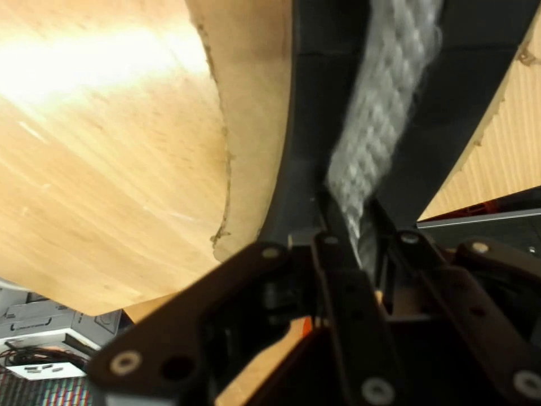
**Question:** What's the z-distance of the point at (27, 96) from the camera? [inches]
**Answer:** around 8.2 in

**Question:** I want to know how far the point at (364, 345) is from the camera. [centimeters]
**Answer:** around 7.5 cm

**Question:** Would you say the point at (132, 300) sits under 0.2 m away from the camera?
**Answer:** no

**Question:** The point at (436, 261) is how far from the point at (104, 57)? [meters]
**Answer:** around 0.168 m

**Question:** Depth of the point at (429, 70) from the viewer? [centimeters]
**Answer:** around 11.8 cm

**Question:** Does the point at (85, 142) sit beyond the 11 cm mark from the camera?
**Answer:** yes

